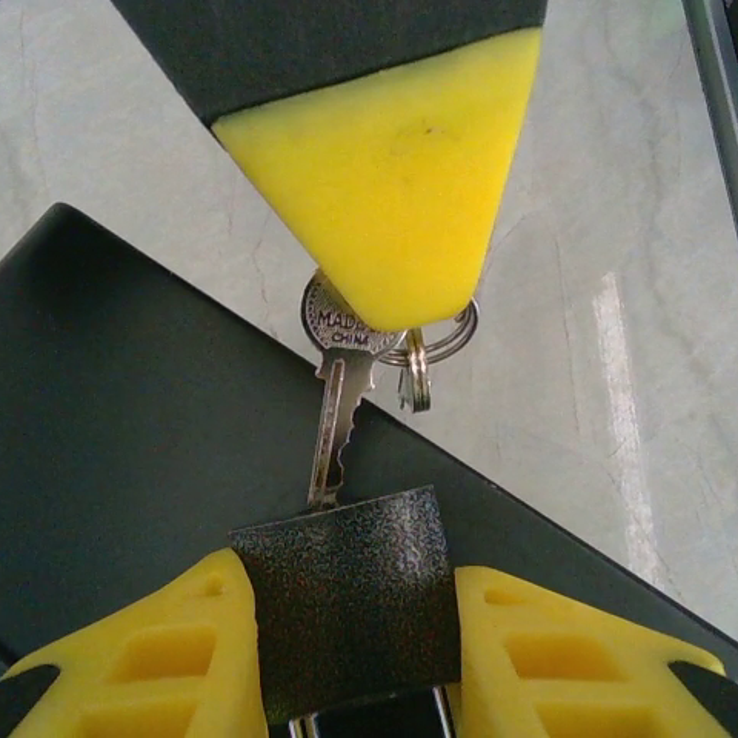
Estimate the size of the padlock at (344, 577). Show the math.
Physical size ≈ 2.6 cm
Endpoints: (329, 509), (372, 697)
Apparent size = √((372 - 329)² + (697 - 509)²) = 193 px
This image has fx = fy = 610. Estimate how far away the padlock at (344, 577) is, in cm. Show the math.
Depth = focal length · physical size / apparent size = 610 · 2.6 / 193 = 8.2 cm
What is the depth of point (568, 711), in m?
0.057
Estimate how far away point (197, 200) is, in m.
0.321
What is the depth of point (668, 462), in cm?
27.5
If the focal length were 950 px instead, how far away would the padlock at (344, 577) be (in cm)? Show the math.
Depth = focal length · physical size / apparent size = 950 · 2.6 / 193 = 12.8 cm
